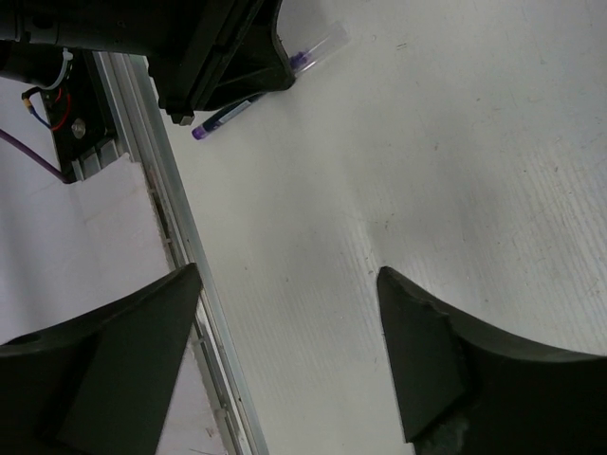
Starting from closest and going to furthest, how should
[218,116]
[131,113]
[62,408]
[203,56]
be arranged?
[62,408] → [203,56] → [218,116] → [131,113]

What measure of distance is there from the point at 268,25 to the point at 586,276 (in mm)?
208

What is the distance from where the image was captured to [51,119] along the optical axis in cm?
38.6

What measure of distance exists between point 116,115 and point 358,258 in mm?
271

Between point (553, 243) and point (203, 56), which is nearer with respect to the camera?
point (203, 56)

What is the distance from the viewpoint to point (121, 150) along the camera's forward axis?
0.353m

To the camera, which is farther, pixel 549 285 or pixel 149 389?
pixel 549 285

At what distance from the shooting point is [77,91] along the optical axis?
1.196 feet

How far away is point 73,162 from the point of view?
0.383 metres

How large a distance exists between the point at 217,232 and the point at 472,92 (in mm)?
209

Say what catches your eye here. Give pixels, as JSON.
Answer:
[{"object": "aluminium rail", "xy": [181, 257]}, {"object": "pen", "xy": [228, 114]}]

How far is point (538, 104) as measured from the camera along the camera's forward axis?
0.197m

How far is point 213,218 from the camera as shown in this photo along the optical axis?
0.306m

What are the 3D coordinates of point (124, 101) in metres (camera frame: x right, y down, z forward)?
(-0.172, -0.126, 0.354)

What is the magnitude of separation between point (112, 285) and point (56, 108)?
0.635 ft

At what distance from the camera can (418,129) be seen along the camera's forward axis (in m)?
0.226

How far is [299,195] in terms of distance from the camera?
0.269 m

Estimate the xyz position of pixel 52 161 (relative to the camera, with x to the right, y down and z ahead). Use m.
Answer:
(-0.279, -0.079, 0.408)
